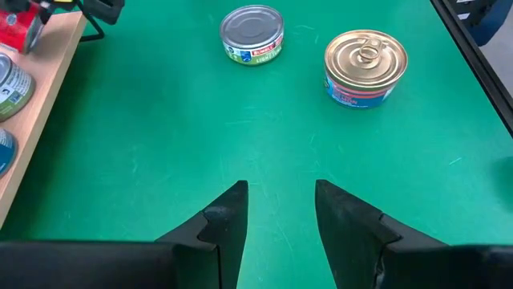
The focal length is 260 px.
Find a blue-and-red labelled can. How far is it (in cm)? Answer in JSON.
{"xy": [365, 57], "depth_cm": 27.7}
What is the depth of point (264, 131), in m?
0.299
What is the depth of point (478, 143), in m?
0.262
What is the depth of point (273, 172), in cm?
27.5
